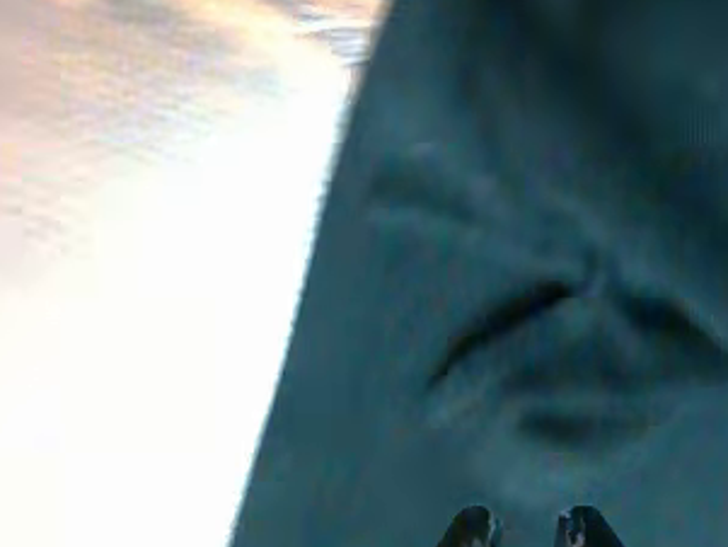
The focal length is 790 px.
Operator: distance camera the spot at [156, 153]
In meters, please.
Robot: ~0.180 m.
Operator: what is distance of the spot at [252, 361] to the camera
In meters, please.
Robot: ~0.193 m.
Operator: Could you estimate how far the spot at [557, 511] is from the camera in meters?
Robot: ~0.194 m.
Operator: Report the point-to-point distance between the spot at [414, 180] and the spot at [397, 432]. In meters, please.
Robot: ~0.062 m.
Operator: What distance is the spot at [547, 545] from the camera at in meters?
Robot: ~0.197 m.
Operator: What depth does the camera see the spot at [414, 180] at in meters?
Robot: ~0.172 m.
